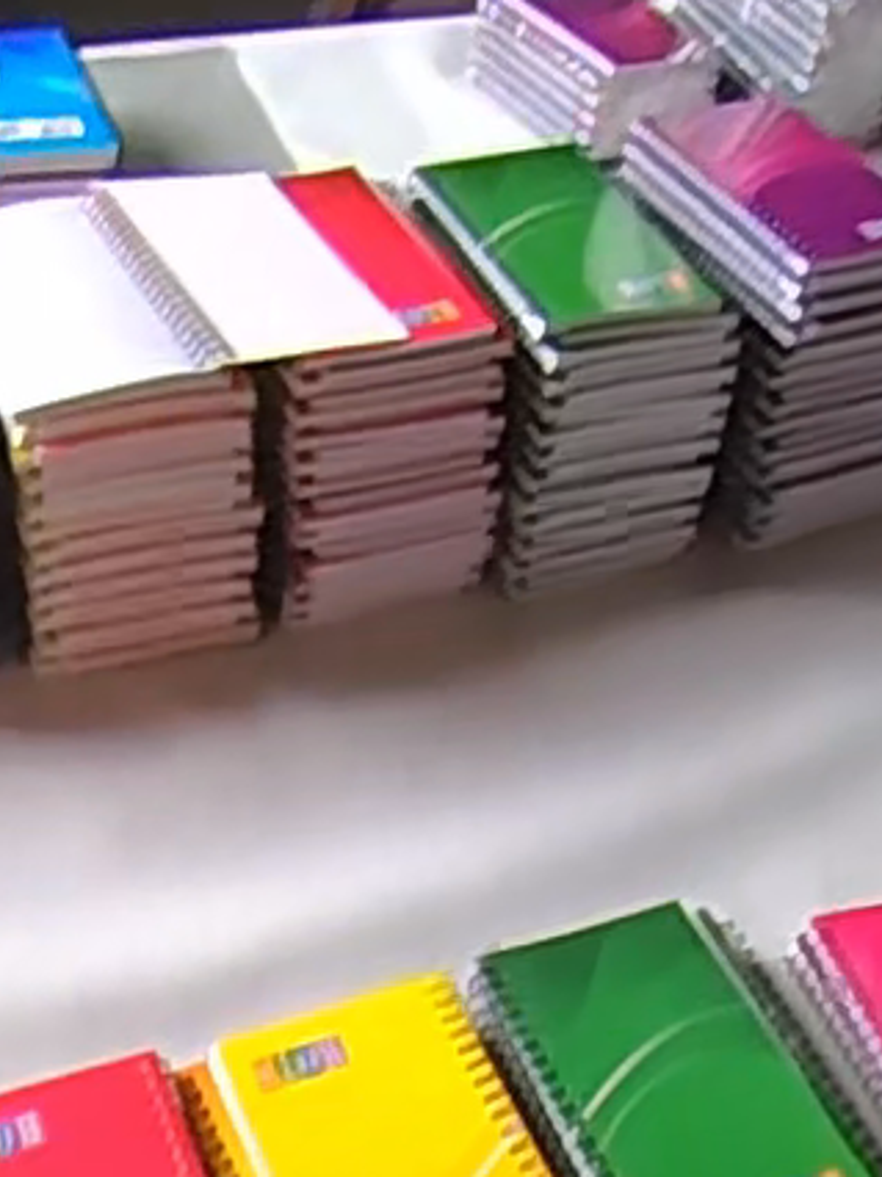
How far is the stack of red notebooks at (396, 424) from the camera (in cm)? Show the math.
Edges: (348, 168), (348, 618)
True span: about 19.0 cm
Span in the image = 618 - 168 = 450 px
Focal length: about 1800 px
Depth = focal length * true span / span in the image = 1800 * 19.0 / 450 = 76.0 cm
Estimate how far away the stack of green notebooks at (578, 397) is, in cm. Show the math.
Edges: (544, 146), (639, 568)
True span: about 18.9 cm
Span in the image = sqrt((639 - 544)^2 + (568 - 146)^2) = 433 px
Depth = focal length * true span / span in the image = 1800 * 18.9 / 433 = 78.6 cm
